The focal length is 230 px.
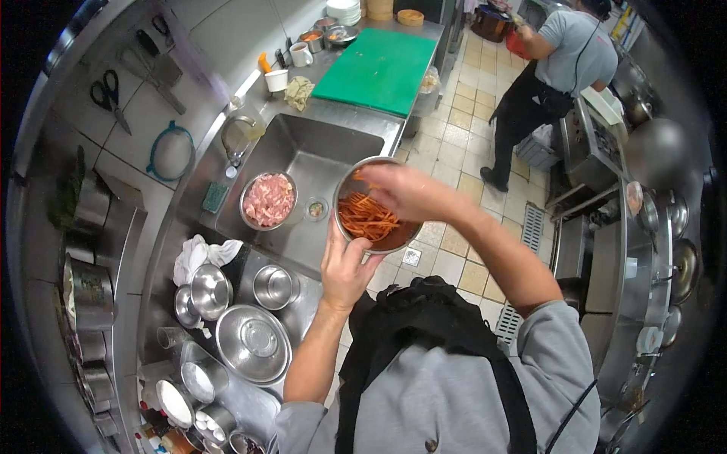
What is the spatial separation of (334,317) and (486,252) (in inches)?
10.27

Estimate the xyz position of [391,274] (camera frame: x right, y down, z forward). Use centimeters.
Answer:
(18.1, 33.7, 157.3)

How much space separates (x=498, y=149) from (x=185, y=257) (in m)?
1.987

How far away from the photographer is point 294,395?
307 millimetres

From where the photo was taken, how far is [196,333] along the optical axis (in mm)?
624

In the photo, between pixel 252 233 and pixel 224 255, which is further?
pixel 252 233

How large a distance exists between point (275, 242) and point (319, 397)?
80.7 cm

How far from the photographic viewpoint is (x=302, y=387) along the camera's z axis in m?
0.316

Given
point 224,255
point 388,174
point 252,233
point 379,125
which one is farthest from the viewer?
point 252,233

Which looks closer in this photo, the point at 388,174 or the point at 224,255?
the point at 388,174

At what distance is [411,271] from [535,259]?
1.327 meters

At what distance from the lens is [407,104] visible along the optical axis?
765 millimetres

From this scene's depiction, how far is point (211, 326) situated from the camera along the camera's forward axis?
2.094 ft

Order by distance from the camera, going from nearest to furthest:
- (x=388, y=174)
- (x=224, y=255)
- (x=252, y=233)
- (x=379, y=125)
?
(x=388, y=174) < (x=224, y=255) < (x=379, y=125) < (x=252, y=233)

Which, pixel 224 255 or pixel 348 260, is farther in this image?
pixel 224 255

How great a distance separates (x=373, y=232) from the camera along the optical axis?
444 millimetres

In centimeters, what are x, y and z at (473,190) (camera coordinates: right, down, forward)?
(84.2, -27.4, 167.1)

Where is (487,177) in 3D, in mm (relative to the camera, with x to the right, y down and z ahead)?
(980, -389, 1669)

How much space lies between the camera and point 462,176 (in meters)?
1.719

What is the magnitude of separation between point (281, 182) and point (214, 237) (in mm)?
319

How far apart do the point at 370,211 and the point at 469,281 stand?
1323mm

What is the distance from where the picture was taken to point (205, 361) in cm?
54.9

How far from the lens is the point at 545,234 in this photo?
159.9 centimetres
